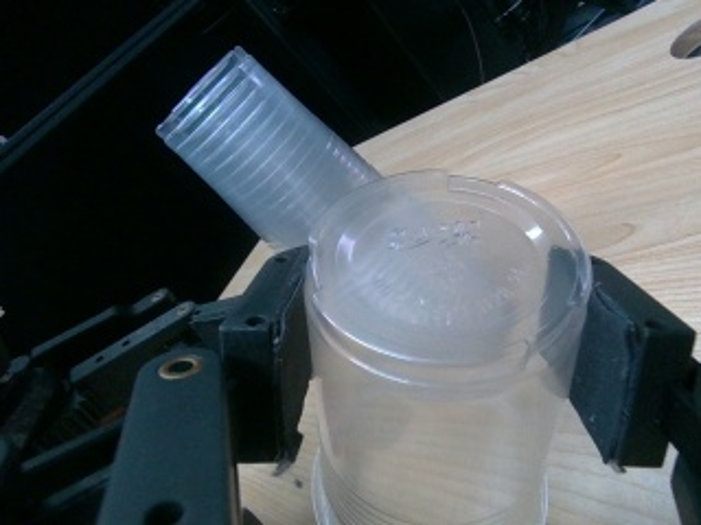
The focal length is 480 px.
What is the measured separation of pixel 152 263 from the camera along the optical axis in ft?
3.801

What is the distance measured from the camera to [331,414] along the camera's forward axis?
0.090 m

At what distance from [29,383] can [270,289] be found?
5.38 inches

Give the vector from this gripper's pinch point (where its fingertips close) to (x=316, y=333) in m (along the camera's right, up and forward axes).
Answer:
(-0.023, -0.006, -0.027)

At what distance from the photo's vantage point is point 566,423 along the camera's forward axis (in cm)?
19.1

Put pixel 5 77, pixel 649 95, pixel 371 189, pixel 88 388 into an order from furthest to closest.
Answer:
pixel 5 77 → pixel 649 95 → pixel 88 388 → pixel 371 189

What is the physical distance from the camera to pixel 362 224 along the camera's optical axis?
0.096 meters

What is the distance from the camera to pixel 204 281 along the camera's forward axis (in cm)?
121.3

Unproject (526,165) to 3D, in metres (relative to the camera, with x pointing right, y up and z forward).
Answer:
(0.129, 0.071, 0.338)

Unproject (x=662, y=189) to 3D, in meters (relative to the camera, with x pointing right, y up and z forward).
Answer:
(0.161, 0.038, 0.234)

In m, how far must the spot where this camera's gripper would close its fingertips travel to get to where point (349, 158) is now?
0.106

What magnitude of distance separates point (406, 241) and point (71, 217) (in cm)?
115.7

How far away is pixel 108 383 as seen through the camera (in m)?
0.174

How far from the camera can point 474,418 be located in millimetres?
77

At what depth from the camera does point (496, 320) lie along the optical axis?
77mm

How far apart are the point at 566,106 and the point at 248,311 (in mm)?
353

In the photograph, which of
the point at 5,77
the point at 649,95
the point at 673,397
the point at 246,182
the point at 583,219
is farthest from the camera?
the point at 5,77

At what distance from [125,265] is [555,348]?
1.187 metres

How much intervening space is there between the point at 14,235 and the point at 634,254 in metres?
1.145

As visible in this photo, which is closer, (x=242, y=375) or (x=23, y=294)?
(x=242, y=375)

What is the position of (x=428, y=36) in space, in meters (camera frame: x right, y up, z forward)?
(0.246, 0.713, 1.478)

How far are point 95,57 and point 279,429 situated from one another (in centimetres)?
126.7

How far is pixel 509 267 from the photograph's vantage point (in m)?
0.085

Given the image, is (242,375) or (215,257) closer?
(242,375)

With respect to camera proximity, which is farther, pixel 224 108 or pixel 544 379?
pixel 224 108

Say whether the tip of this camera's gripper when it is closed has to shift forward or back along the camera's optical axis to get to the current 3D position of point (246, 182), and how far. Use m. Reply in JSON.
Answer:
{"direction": "forward", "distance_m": 0.082}

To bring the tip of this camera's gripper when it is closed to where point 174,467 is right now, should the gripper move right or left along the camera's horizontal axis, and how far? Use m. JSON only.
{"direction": "left", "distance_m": 0.036}
